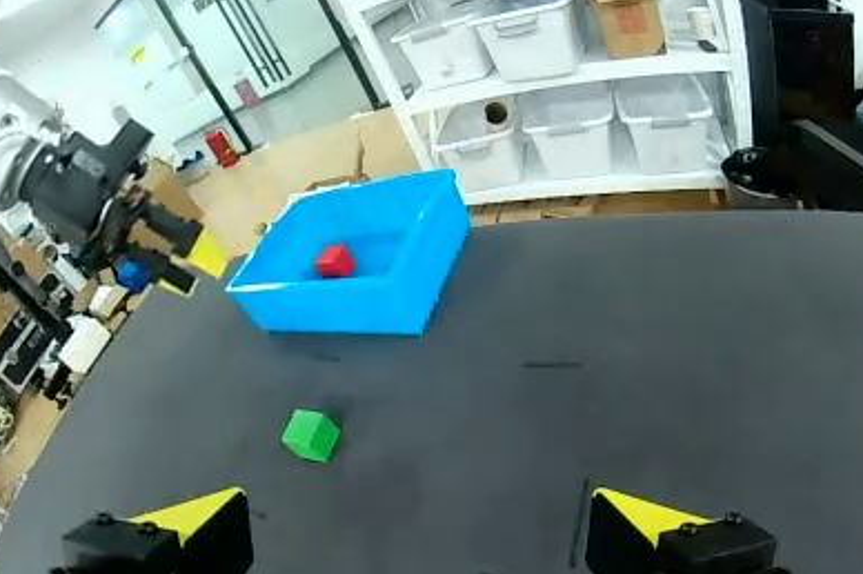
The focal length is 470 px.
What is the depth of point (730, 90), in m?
1.104
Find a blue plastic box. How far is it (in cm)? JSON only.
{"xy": [385, 294], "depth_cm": 38.3}
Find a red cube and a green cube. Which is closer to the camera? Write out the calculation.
Red cube: pixel (334, 263), depth: about 50.0 cm
Green cube: pixel (310, 434), depth: about 34.8 cm
Depths: 34.8 < 50.0
Closer to the camera: green cube
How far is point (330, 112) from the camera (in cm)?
344.5
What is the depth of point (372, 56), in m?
1.340
